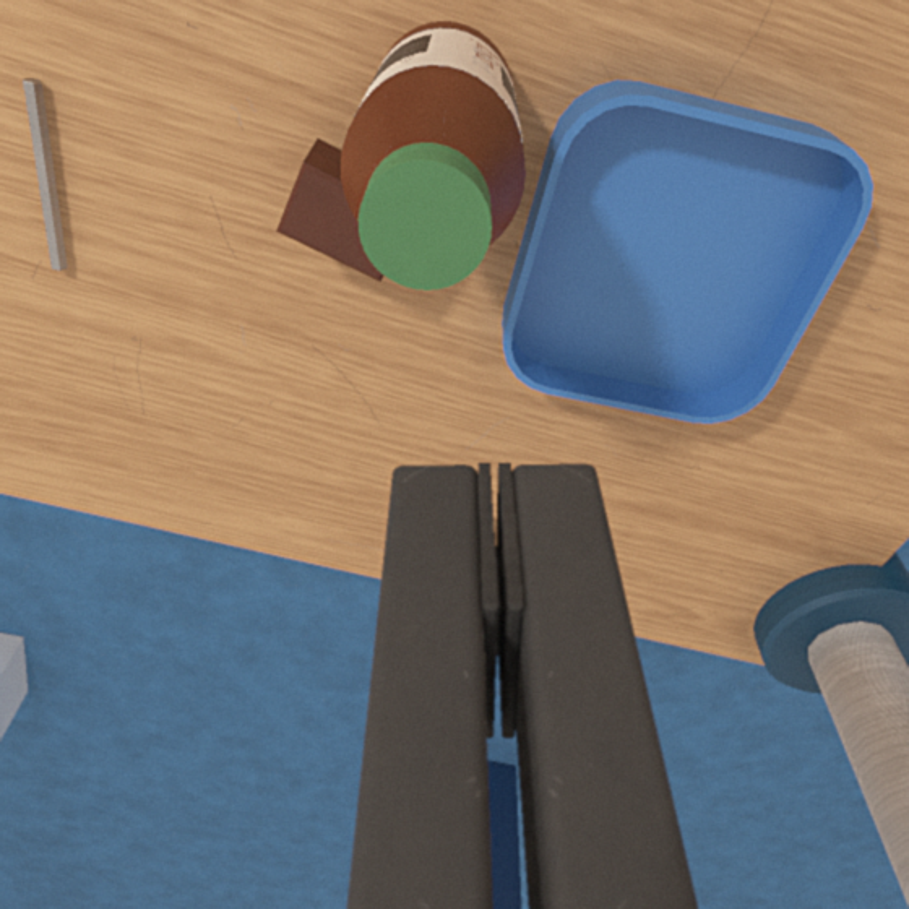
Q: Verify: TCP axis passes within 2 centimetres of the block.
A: nope
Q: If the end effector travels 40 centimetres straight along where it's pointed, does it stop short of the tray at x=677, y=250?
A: nope
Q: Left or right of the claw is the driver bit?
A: left
